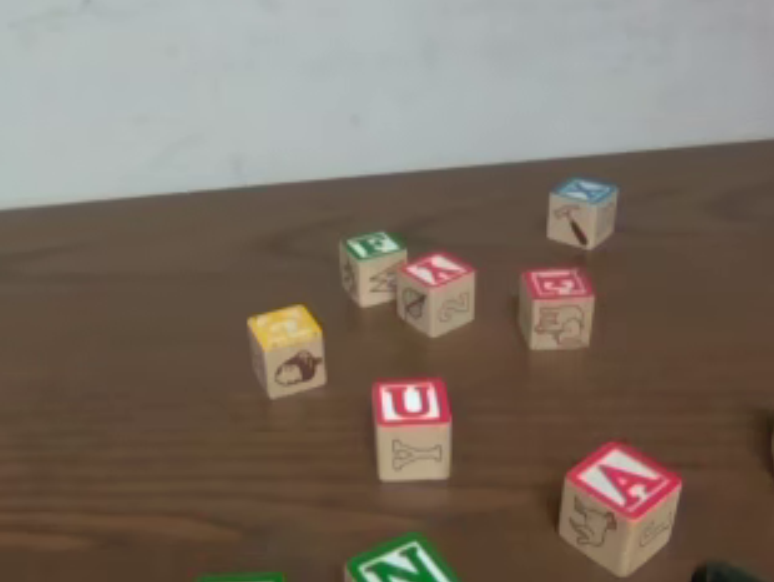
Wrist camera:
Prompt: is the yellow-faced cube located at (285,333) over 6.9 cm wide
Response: nope

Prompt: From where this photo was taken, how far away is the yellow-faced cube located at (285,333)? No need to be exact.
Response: The yellow-faced cube located at (285,333) sits about 39 cm away.

